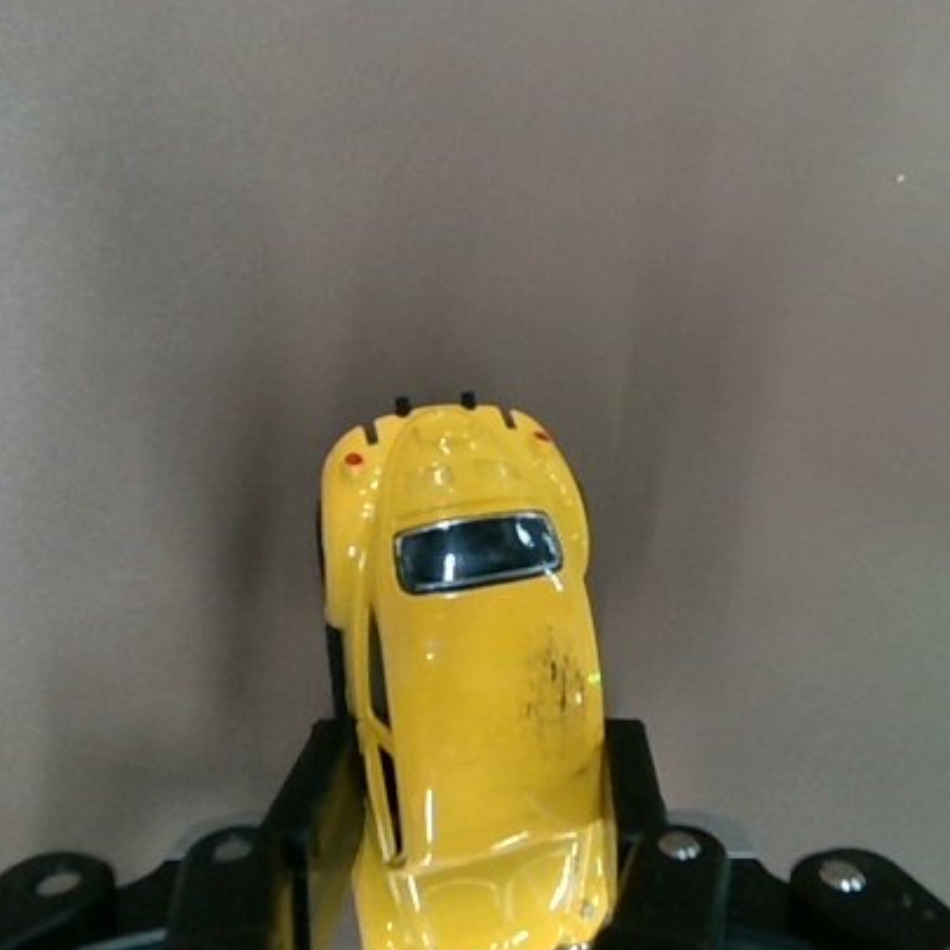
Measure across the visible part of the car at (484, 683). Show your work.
Actual span: about 4.0 cm
Opposite edges: (344, 696), (599, 673)
Apparent span = sqrt((599 - 344)^2 + (696 - 673)^2) = 256 px
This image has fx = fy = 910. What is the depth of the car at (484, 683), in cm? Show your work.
Distance from the camera = focal length * actual span / apparent span = 910 * 4.0 / 256 = 14.2 cm
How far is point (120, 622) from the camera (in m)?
0.148
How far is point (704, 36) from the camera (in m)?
0.176
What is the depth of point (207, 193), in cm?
14.6
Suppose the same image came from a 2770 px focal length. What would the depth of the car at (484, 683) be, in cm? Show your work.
Distance from the camera = focal length * actual span / apparent span = 2770 * 4.0 / 256 = 43.3 cm
